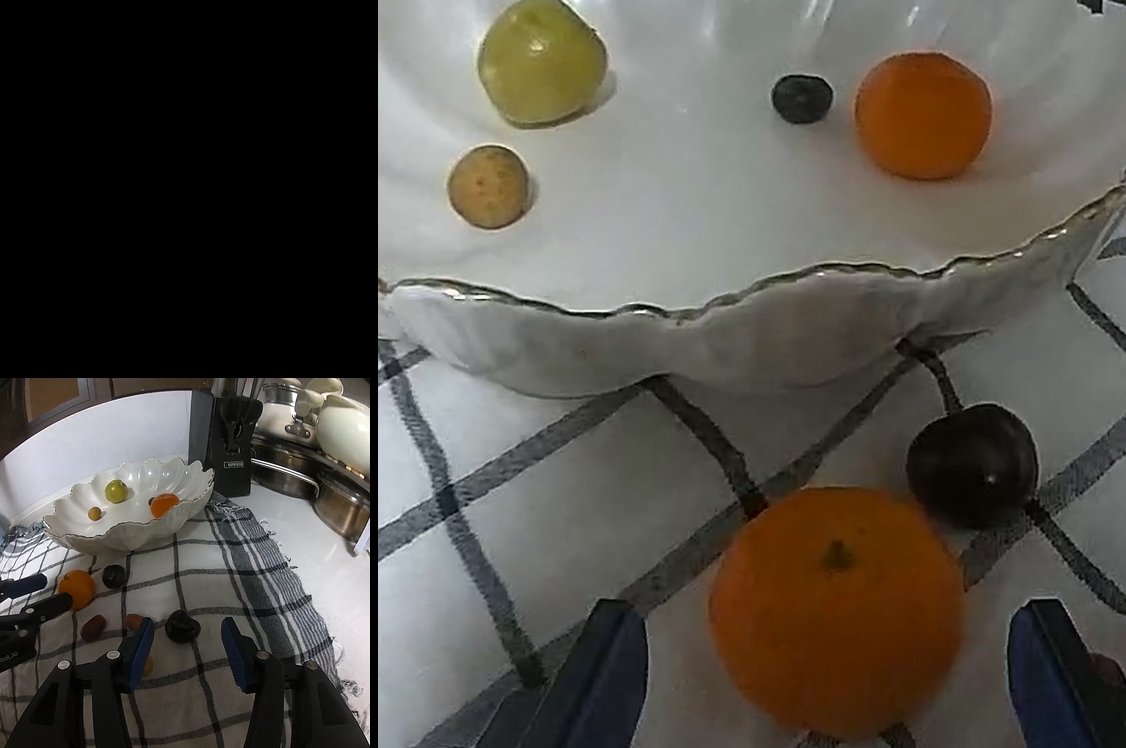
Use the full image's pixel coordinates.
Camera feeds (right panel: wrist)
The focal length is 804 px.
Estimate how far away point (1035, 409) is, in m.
0.203
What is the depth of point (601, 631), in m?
0.105
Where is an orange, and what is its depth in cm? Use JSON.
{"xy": [921, 115], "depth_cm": 23.6}
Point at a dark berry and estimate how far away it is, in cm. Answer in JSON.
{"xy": [804, 100], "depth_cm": 27.1}
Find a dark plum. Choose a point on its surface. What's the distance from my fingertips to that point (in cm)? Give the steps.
Where the fingertips would meet: pixel (824, 619), depth ~ 13.1 cm
Dark plum: pixel (974, 467), depth ~ 16.8 cm
Ahead = object depth - fingertip depth = 16.8 - 13.1 = 3.7 cm
Right of the fingertips ~ 3.2 cm
Down from the fingertips ~ -2.3 cm
Total distance = sqrt(ahead**2 + right**2 + down**2) = sqrt(3.7**2 + 3.2**2 + (-2.3)**2) = 5.4 cm
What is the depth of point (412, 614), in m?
0.158
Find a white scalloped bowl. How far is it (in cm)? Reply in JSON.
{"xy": [967, 295], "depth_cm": 15.2}
